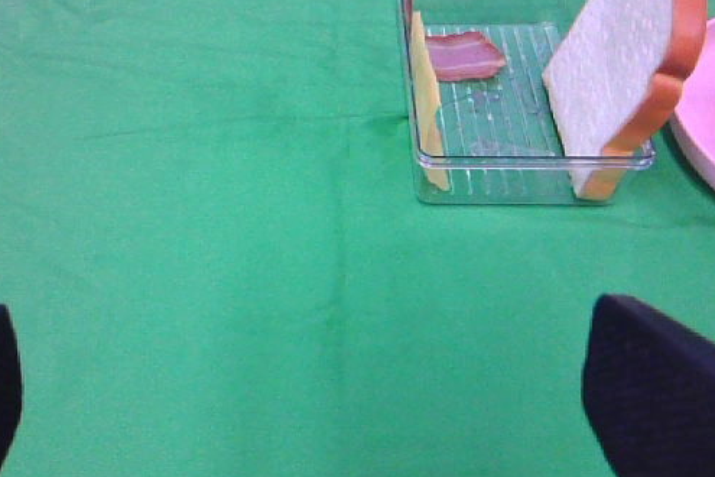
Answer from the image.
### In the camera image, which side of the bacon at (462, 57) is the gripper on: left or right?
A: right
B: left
B

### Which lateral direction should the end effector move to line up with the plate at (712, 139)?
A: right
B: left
A

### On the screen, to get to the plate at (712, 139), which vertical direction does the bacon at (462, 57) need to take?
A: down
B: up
A

